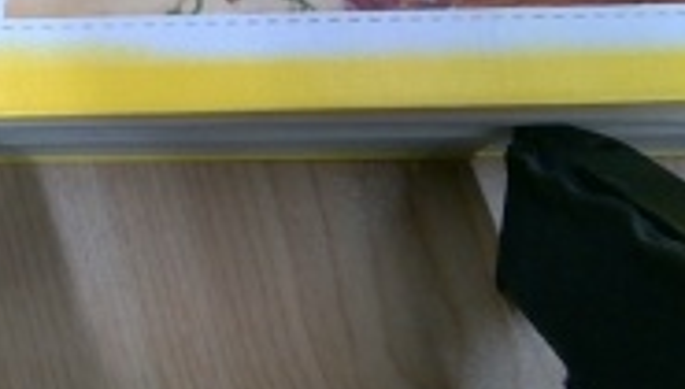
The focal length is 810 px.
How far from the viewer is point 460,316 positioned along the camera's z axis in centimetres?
11.5

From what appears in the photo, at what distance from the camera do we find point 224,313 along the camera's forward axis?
0.108m

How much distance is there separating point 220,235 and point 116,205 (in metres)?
0.015

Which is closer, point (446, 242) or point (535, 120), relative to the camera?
point (535, 120)

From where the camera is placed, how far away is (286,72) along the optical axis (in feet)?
0.332

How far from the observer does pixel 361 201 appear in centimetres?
11.4

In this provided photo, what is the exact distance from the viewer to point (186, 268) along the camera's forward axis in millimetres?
108

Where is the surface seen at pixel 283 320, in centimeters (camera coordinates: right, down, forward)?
(-0.8, 1.7, 11.0)

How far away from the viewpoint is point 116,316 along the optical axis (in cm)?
10.3

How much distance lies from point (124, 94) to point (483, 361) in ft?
0.194

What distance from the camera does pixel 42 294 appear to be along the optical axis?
0.101 meters

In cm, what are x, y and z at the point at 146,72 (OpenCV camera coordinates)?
(-2.4, -1.5, 9.8)

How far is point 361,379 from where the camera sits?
0.112 metres

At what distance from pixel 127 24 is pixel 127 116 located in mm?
12

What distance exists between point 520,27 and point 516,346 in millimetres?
42

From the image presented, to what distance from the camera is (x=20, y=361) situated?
100 millimetres

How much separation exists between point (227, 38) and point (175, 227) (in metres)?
0.027

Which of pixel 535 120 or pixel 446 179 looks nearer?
pixel 535 120

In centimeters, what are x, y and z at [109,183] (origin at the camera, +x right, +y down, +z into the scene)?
(-3.2, -0.1, 10.7)
